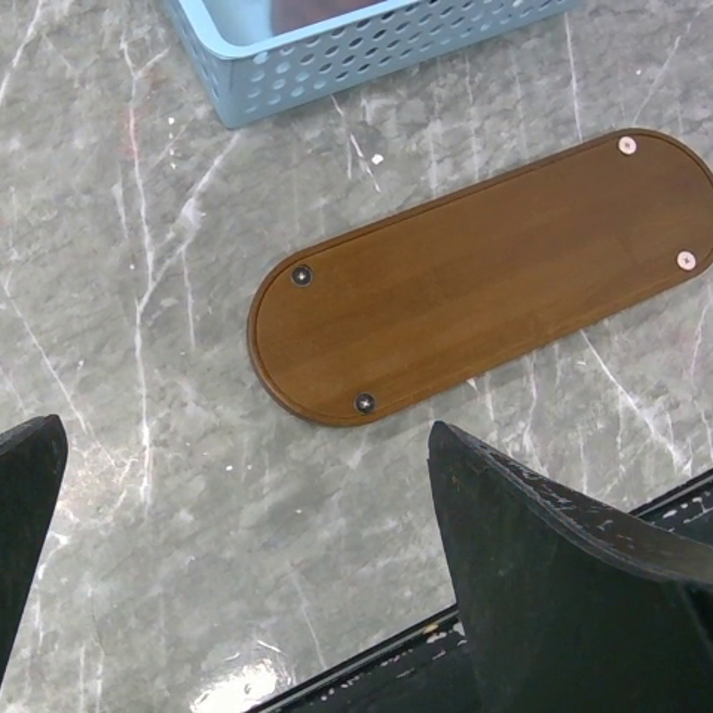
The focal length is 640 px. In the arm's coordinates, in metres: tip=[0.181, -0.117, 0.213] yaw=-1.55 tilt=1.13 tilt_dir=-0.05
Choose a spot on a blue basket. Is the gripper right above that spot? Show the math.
Blue basket: at (265, 73)
Going straight down, the gripper lands at: (207, 481)
Offset right in the picture: about 0.021 m
Offset up in the picture: about 0.208 m
Picture right, in the arm's axes = (cos(yaw), sin(yaw)) = (cos(-1.55), sin(-1.55)) = (0.021, -1.000)
Picture up, in the arm's axes = (-sin(yaw), cos(yaw)) = (1.000, 0.021)
Move = offset right * picture right + offset up * picture up = 0.021 * (0.021, -1.000) + 0.208 * (1.000, 0.021) = (0.208, -0.017) m
Goal = tip + move = (0.181, -0.117) + (0.208, -0.017) = (0.389, -0.134) m
Distance to move = sqrt(0.208^2 + (-0.017)^2) = 0.209 m
Lined up (within 0.02 m)? 0.209 >= 0.02, so no
